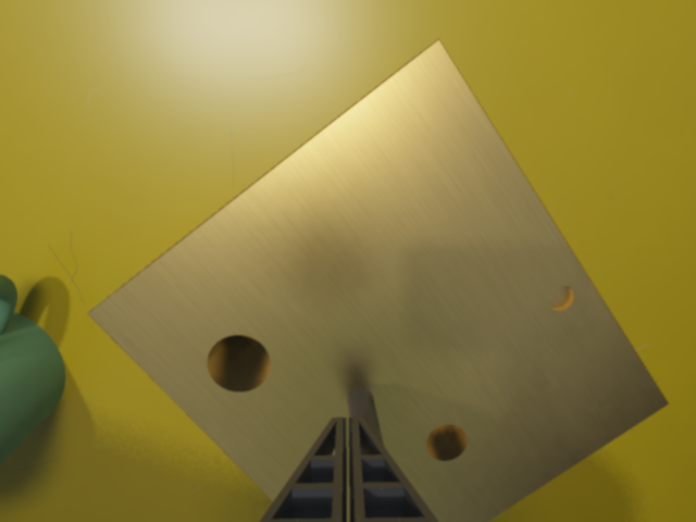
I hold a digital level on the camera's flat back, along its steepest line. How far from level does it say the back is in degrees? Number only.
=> 15
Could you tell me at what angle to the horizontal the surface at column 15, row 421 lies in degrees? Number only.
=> 90
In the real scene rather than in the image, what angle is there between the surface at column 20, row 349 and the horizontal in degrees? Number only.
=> 90
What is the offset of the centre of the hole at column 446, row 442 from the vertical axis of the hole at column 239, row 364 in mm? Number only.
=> 100
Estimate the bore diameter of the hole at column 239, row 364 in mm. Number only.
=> 26
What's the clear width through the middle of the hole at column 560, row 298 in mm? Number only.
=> 11
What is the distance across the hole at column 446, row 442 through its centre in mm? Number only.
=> 19
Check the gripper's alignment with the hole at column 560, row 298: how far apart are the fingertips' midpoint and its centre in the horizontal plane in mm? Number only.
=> 96
